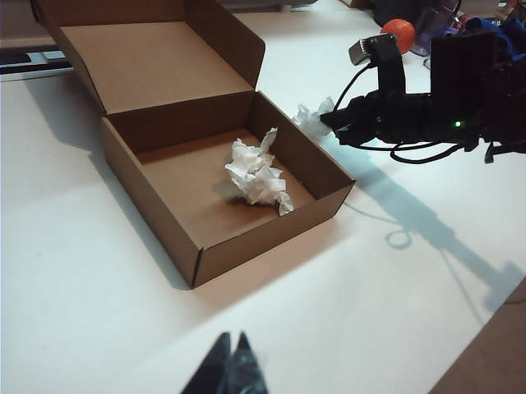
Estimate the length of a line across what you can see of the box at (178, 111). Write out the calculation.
Physical size: about 22.6 cm
Opposite edges: (106, 158), (262, 57)
Size in pixels = sqrt((262 - 106)^2 + (158 - 57)^2) = 186 px
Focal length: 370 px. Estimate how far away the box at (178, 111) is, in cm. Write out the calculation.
Distance from the camera = focal length * physical size / size in pixels = 370 * 22.6 / 186 = 45.0 cm
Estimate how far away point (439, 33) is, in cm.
90.0
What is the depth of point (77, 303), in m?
0.306
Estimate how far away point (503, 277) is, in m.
0.468
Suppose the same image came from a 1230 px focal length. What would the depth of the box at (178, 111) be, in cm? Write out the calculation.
Distance from the camera = focal length * physical size / size in pixels = 1230 * 22.6 / 186 = 149.5 cm
